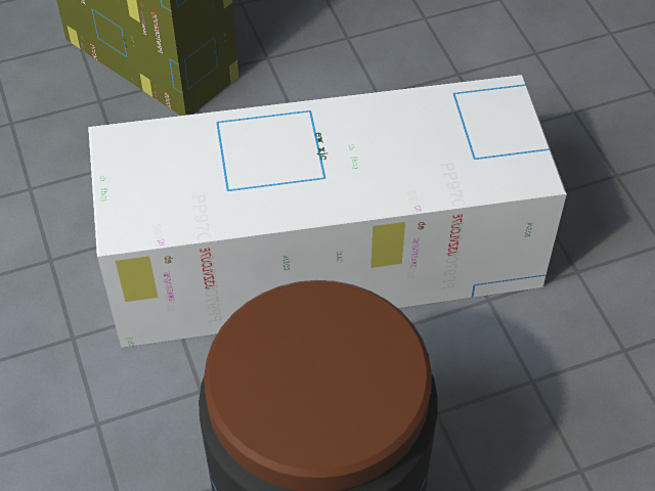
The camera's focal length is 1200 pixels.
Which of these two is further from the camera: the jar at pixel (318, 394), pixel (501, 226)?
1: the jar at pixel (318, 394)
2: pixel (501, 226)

2

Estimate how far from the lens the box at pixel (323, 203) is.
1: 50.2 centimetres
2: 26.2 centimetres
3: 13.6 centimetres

1

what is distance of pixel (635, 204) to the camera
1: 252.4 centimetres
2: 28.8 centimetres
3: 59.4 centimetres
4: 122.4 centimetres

3

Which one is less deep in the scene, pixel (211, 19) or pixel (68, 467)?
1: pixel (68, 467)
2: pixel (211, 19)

1

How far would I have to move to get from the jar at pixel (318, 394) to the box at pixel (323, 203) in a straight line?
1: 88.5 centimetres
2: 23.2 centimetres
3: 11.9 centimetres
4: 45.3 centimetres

3

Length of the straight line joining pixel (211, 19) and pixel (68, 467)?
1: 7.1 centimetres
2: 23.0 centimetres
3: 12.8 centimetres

2

